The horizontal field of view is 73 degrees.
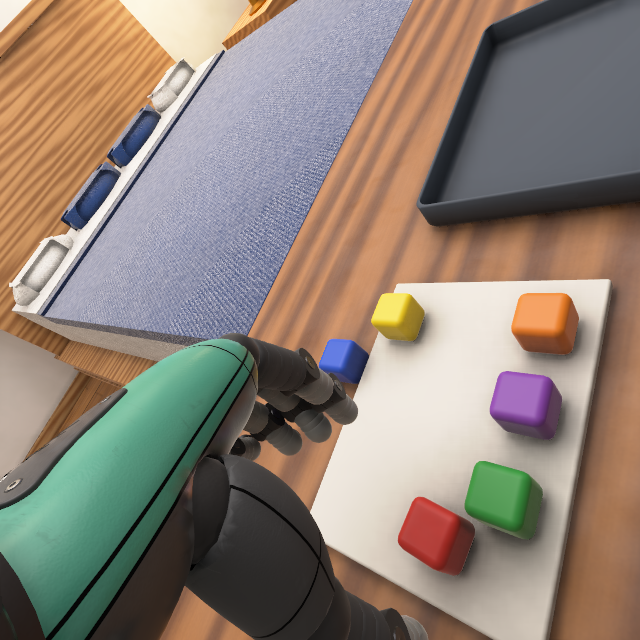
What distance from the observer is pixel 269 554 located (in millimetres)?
91

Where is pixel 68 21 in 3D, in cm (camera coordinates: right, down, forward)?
(-135.4, -160.7, 230.9)

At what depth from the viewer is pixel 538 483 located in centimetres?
21.9

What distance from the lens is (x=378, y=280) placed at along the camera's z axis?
38.1cm

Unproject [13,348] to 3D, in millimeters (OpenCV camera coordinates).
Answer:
(-1735, 161, 2427)

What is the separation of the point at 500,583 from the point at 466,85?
407 millimetres

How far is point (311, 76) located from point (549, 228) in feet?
3.980

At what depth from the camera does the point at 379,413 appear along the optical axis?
0.981 ft

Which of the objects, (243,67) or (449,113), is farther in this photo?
(243,67)

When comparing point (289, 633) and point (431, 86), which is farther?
point (431, 86)

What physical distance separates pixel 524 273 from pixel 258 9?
302.7 centimetres

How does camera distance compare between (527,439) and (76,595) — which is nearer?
(76,595)

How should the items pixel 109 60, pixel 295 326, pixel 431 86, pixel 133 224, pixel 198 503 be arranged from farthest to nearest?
pixel 109 60 > pixel 133 224 > pixel 431 86 > pixel 295 326 > pixel 198 503

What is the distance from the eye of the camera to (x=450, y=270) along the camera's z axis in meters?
0.337

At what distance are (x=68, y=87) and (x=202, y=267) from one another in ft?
6.556

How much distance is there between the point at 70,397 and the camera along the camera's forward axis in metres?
2.627

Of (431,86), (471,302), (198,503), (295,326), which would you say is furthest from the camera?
(431,86)

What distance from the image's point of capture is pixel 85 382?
2.683 meters

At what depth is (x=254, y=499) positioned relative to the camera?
0.305ft

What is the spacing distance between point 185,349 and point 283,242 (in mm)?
776

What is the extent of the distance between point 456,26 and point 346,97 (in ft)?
1.881

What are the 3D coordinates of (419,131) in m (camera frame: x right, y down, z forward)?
(0.107, -0.203, 0.463)

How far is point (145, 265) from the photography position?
52.44 inches
